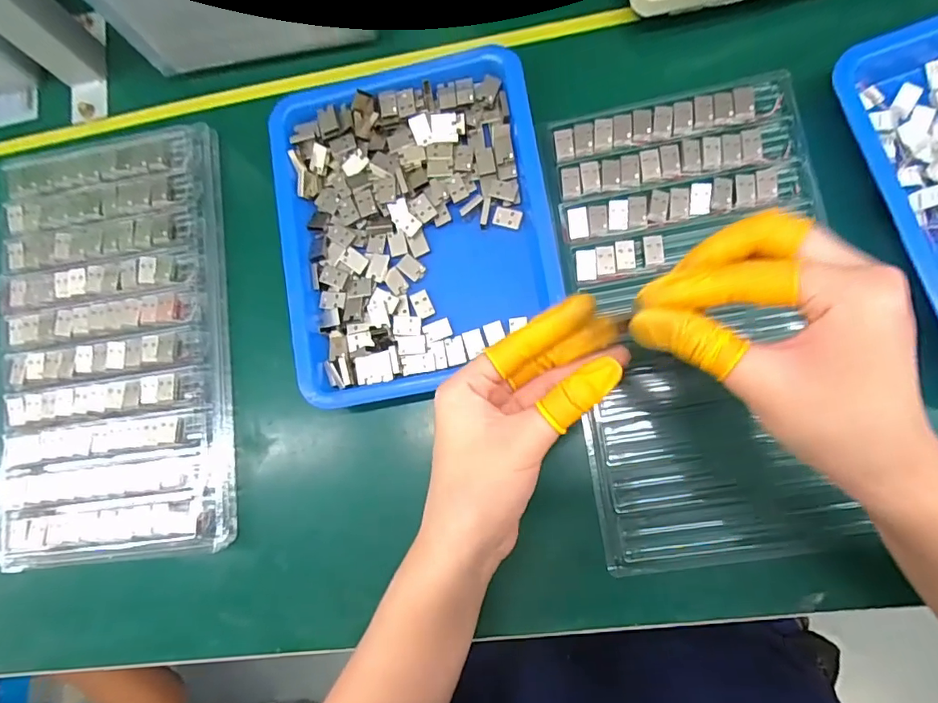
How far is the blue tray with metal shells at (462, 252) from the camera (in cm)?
33.4
